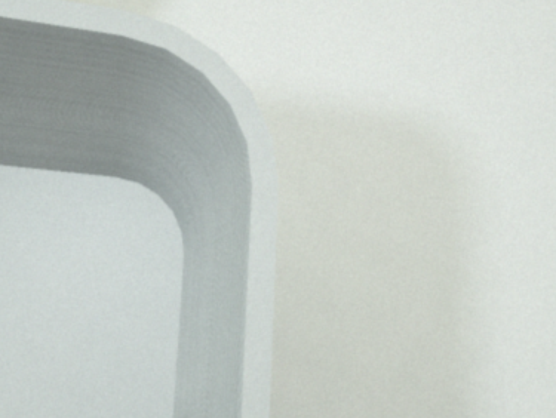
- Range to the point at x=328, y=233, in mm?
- 171 millimeters
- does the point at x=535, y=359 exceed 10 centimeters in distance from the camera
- yes
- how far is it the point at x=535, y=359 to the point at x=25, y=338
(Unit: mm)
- 151 millimeters
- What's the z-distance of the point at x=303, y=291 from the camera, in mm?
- 165 millimeters
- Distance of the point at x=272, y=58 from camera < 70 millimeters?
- no
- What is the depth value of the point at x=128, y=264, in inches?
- 5.9 inches
